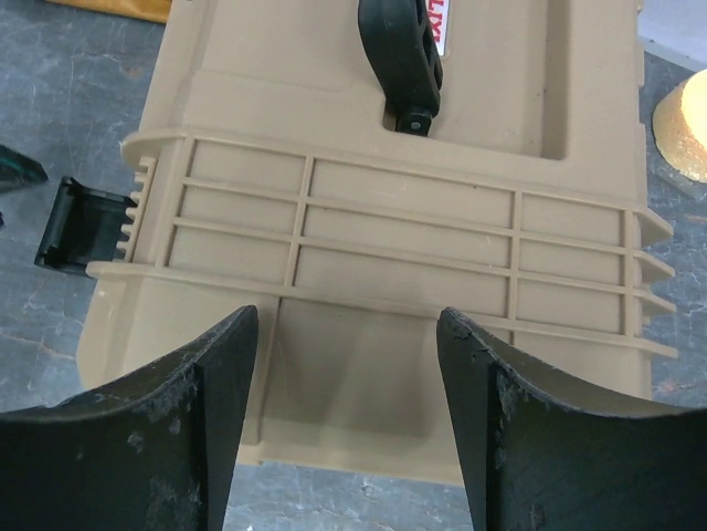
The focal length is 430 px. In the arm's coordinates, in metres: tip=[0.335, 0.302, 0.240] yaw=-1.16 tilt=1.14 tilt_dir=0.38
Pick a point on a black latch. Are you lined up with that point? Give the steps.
Black latch: pixel (393, 27)
Going straight down, the gripper lands at: (343, 321)
Offset right in the picture ≈ 0.015 m
Offset up in the picture ≈ 0.094 m
Picture right, in the arm's axes = (cos(yaw), sin(yaw)) = (cos(-1.16), sin(-1.16)) = (0.399, -0.917)
Picture up, in the arm's axes = (-sin(yaw), cos(yaw)) = (0.917, 0.399)
Move = offset right × picture right + offset up × picture up = 0.015 × (0.399, -0.917) + 0.094 × (0.917, 0.399) = (0.092, 0.024) m
Target = tip + move = (0.335, 0.302) + (0.092, 0.024) = (0.427, 0.326) m
Distance to move = √(0.092² + 0.024²) = 0.095 m
Lined up (within 0.02 m)? 0.095 ≥ 0.02, so no
